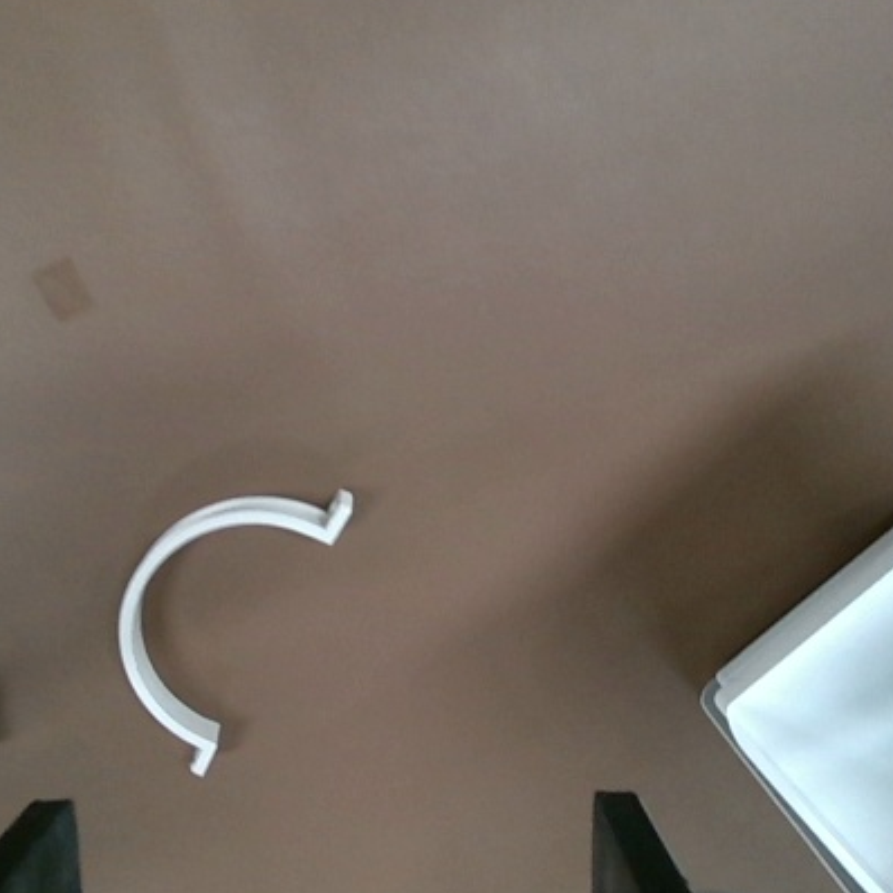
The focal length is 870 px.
1. Compute the distance along the gripper's forward axis from the finger tips to the white curved strip at (133, 633).
[a] 34cm [b] 54cm
[a]
2. L/R offset to the white curved strip at (133, 633) from the tips?
[a] 14cm to the left [b] 14cm to the right
[a]
